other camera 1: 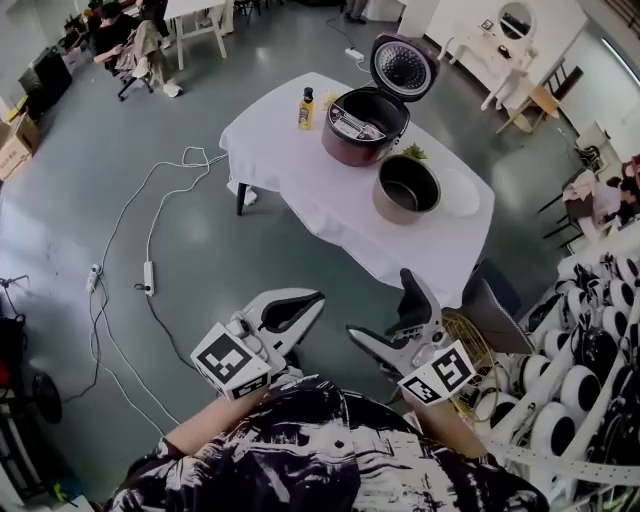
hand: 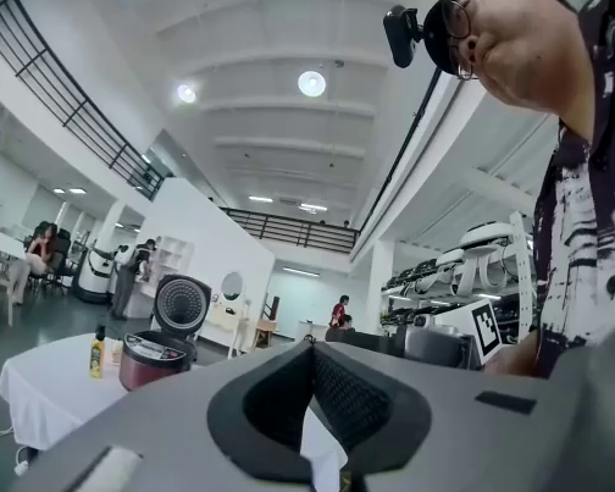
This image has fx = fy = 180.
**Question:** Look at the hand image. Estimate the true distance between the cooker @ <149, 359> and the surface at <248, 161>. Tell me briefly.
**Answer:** That's roughly 7.78 m.

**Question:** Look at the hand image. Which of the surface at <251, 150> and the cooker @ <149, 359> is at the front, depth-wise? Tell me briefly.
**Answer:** It's the cooker @ <149, 359>.

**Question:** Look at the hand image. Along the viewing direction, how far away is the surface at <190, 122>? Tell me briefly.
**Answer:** 4.93 m from the camera.

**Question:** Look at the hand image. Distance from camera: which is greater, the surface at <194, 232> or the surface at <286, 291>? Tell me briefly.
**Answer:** Farther: the surface at <286, 291>

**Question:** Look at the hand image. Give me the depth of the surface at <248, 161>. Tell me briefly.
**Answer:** Looks like 6.94 m.

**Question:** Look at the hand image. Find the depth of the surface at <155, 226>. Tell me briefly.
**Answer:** About 3.93 m.

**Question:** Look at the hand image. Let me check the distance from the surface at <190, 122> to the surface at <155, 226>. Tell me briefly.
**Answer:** Approximately 3.75 m.

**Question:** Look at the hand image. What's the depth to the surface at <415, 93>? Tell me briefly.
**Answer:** About 3.13 m from the camera.

